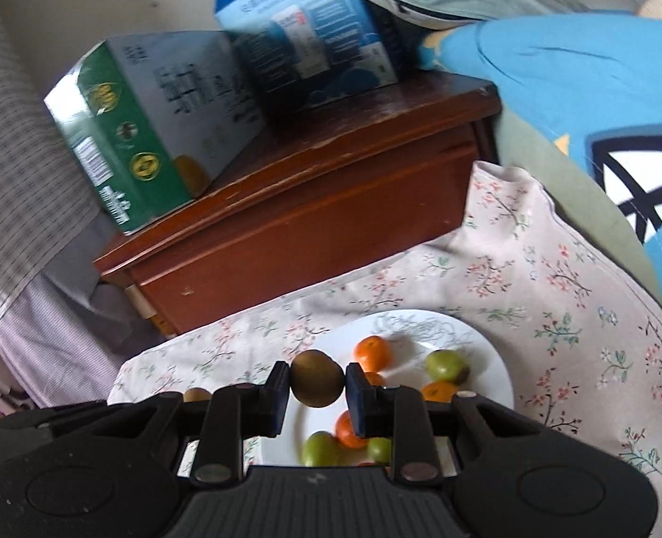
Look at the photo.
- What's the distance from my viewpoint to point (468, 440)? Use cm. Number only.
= 6.8
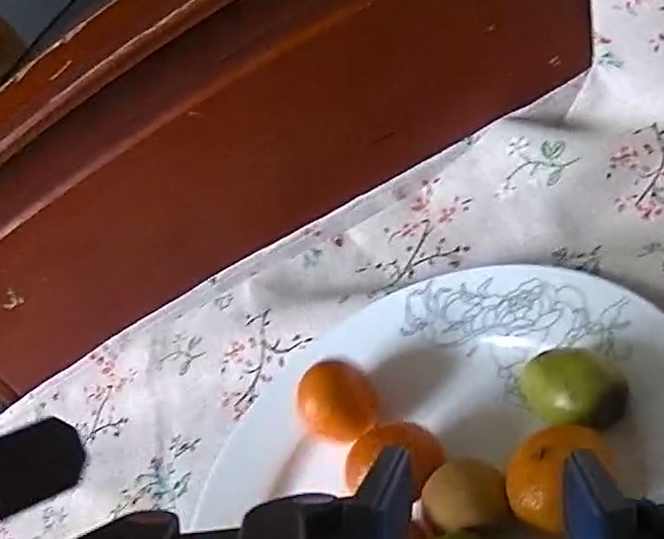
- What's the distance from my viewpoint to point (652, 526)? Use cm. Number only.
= 9.0
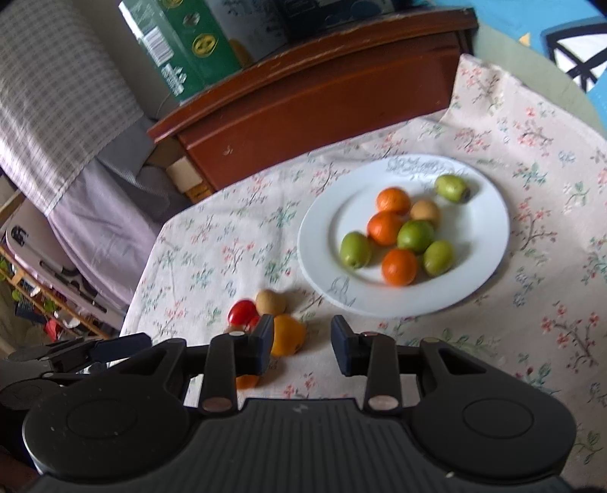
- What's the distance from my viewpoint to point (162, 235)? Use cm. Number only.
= 45.8
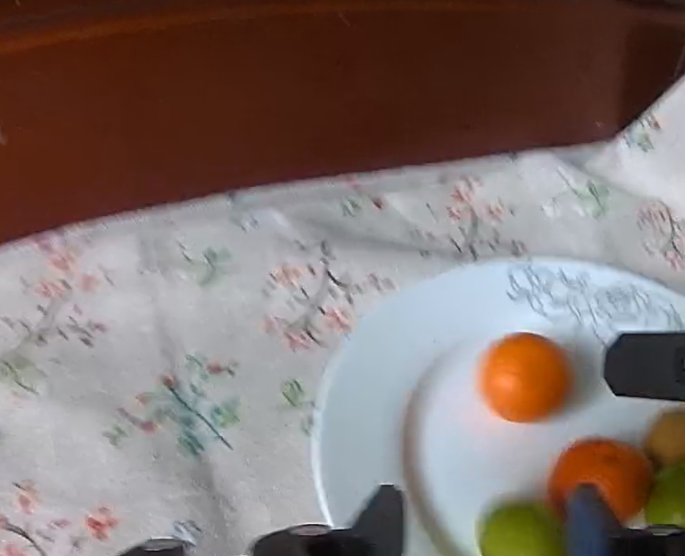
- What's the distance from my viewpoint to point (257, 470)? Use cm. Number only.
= 22.7
